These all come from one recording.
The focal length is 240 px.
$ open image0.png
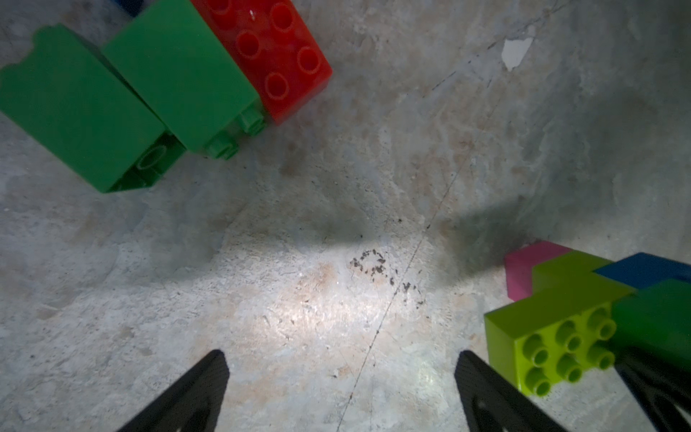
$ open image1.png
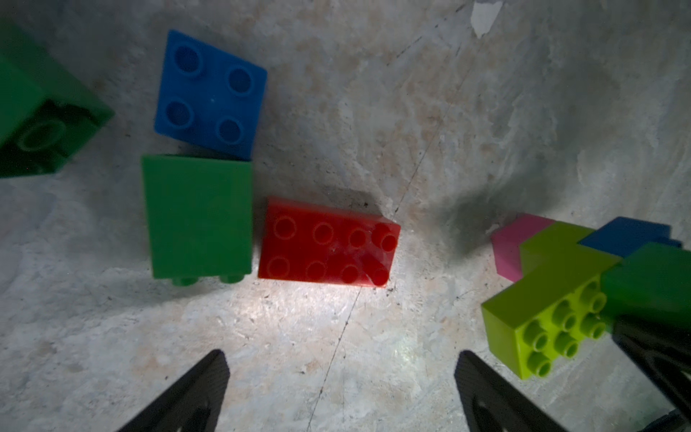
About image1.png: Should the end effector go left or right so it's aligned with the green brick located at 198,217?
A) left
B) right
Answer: A
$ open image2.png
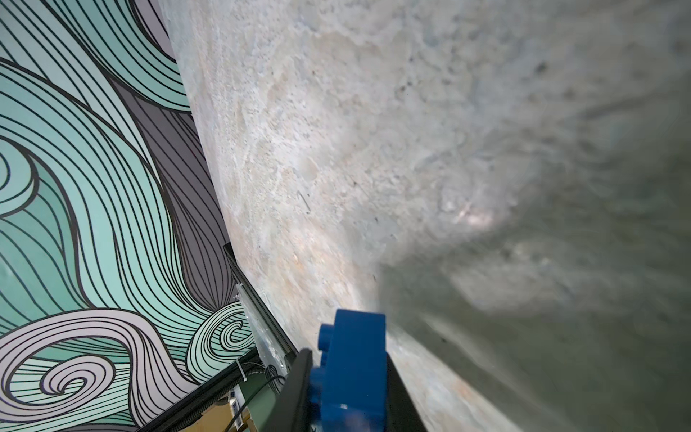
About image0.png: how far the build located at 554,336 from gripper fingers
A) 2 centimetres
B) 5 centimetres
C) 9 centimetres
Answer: C
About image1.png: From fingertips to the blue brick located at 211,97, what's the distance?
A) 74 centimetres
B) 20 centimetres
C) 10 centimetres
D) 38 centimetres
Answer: C
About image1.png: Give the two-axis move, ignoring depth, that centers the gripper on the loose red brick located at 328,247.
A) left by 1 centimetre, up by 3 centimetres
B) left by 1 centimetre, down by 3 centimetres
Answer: A
